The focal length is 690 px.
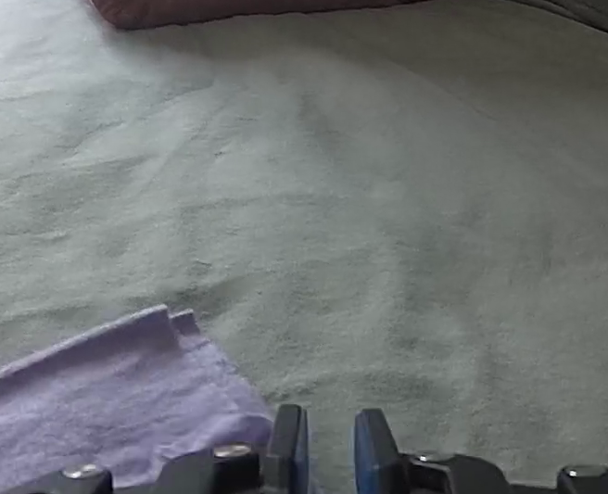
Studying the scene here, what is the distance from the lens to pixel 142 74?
0.464m

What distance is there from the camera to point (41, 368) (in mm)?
200

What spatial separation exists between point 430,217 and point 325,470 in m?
0.146

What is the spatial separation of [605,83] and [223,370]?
377 mm

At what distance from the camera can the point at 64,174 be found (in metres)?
0.328

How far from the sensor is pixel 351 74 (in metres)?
0.460

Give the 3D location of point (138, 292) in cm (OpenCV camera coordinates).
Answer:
(-6.0, 1.6, 24.4)

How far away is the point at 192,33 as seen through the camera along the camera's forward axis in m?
0.567

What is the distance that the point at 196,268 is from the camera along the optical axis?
10.16 inches

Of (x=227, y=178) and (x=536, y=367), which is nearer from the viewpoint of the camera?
(x=536, y=367)

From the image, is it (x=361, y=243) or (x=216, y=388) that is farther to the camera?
(x=361, y=243)

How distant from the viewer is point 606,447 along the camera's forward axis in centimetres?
18.4

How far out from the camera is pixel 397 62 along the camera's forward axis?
0.482 metres

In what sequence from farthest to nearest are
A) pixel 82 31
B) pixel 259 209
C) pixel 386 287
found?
pixel 82 31 → pixel 259 209 → pixel 386 287

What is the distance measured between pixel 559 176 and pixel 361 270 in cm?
13.5

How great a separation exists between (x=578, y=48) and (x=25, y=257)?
465 mm

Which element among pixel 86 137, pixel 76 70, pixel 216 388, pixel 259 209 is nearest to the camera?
pixel 216 388

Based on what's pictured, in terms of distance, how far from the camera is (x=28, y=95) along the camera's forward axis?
0.429m

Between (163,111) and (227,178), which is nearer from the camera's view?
(227,178)

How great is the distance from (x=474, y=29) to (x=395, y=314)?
1.379 ft

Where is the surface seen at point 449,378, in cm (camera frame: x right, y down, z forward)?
(4.5, 4.1, 21.0)

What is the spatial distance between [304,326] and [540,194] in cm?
15.0

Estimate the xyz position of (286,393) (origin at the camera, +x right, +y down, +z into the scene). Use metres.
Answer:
(-0.005, 0.043, 0.202)
